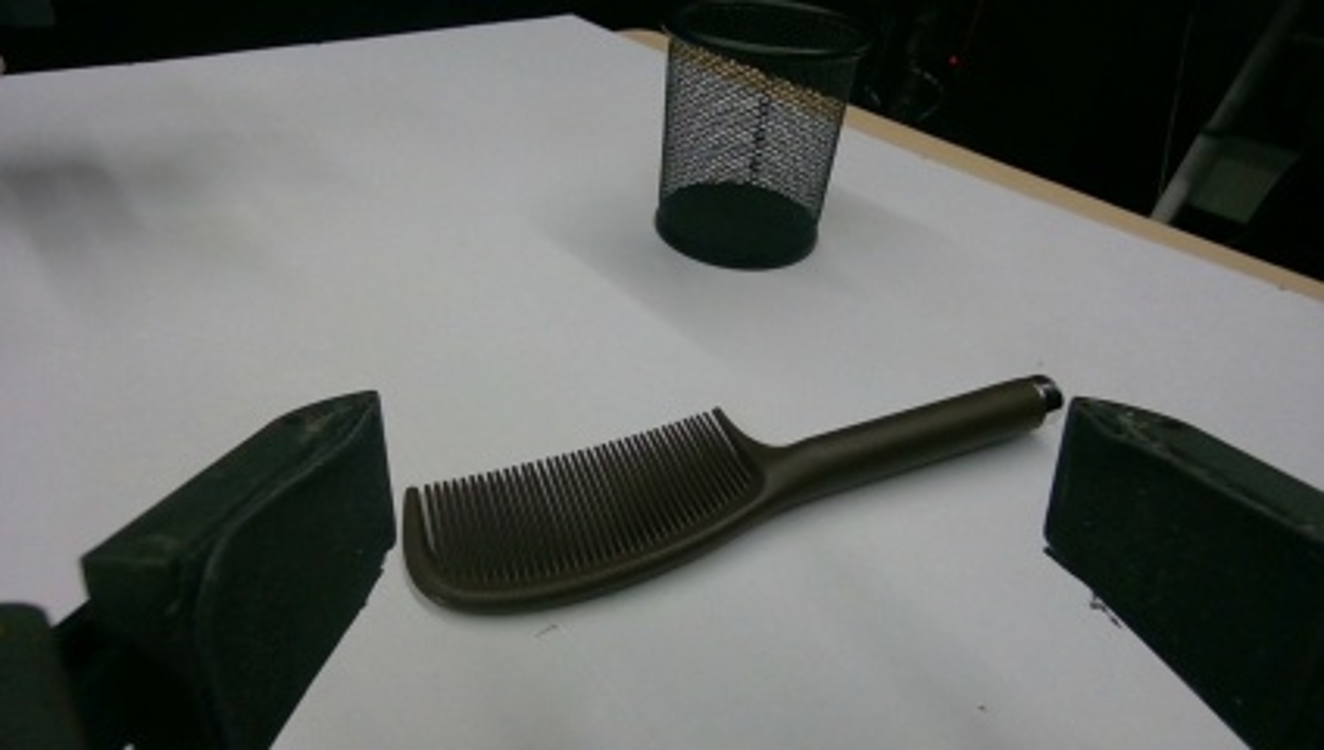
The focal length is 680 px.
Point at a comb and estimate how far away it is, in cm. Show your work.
Location: (688, 482)
Opposite edges: (407, 567), (1063, 396)
Apparent span = sqrt((1063 - 407)^2 + (567 - 396)^2) = 678 px
Actual span: about 21.6 cm
Depth = focal length * actual span / apparent span = 680 * 21.6 / 678 = 21.7 cm
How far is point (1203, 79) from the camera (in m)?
1.460
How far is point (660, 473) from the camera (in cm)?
21.0
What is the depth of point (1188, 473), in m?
0.072
